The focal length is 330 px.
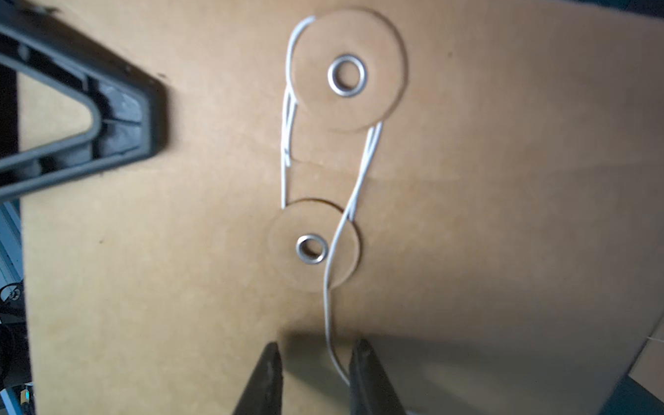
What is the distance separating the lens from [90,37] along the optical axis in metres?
0.07

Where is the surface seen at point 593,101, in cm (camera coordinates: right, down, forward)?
(5.4, -2.1, 7.1)

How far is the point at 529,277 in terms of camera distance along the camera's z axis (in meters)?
0.09

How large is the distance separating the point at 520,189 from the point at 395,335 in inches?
1.87

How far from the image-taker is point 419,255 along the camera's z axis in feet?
0.29

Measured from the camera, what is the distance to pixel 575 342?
9.2 centimetres

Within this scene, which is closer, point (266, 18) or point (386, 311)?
point (266, 18)

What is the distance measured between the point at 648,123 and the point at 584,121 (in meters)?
0.01

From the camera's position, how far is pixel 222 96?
77 mm

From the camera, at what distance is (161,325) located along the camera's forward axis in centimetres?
10.2

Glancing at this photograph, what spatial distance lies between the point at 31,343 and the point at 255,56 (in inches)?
4.57

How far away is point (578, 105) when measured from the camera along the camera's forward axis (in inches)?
2.82

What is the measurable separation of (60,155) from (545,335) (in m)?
0.13

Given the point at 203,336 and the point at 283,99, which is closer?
the point at 283,99

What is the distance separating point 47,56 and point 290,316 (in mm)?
87

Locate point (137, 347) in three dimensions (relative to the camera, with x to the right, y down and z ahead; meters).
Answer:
(-0.062, 0.041, 0.105)

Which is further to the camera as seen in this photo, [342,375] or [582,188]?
[342,375]

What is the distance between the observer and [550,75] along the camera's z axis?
70mm

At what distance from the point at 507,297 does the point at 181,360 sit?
0.315 ft

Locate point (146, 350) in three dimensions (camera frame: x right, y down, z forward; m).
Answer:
(-0.059, 0.042, 0.106)

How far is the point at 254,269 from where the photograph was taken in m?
0.09
